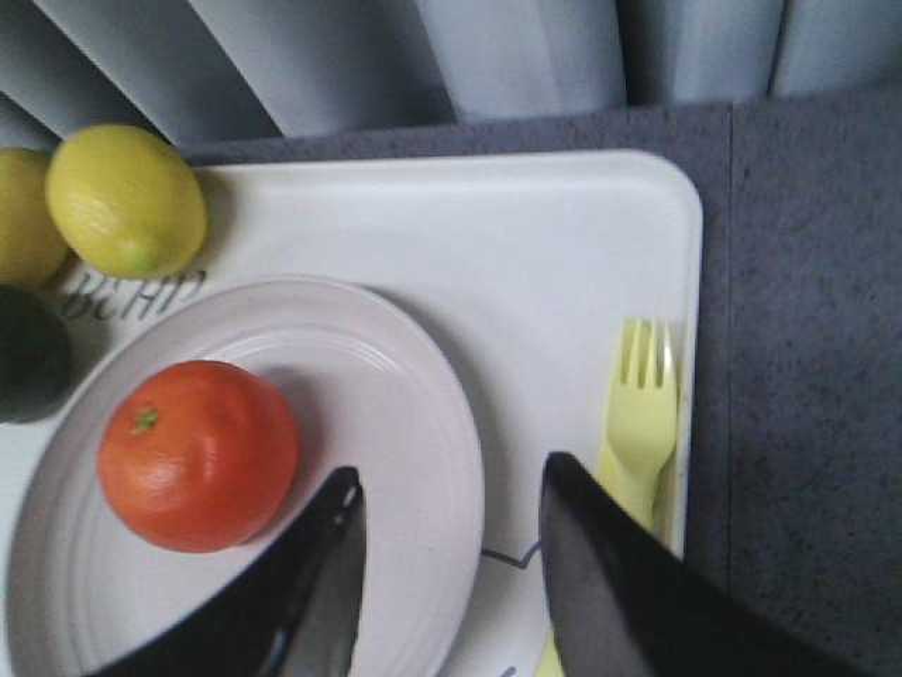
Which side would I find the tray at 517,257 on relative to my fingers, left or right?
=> right
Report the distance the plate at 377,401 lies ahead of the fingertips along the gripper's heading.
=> approx. 15.5cm
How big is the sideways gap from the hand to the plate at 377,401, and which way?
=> left 3.3cm
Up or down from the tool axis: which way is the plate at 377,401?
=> down
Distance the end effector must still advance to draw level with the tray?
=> approx. 18.5cm
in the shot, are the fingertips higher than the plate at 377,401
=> no
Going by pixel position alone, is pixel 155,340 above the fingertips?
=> yes
